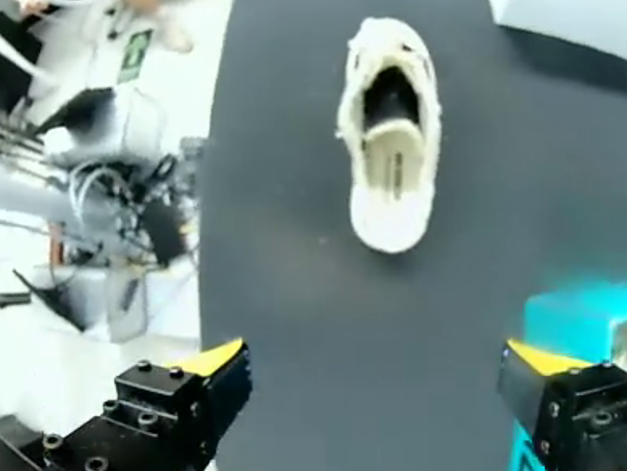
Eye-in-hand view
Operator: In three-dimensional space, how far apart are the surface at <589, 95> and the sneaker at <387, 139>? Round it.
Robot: 33 centimetres.
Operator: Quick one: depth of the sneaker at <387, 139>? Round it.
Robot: 31 centimetres.
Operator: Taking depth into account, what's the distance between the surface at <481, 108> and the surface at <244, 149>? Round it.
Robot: 28 centimetres.
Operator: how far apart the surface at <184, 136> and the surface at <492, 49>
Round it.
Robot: 99 centimetres.
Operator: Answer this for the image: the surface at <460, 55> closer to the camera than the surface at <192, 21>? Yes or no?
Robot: Yes.
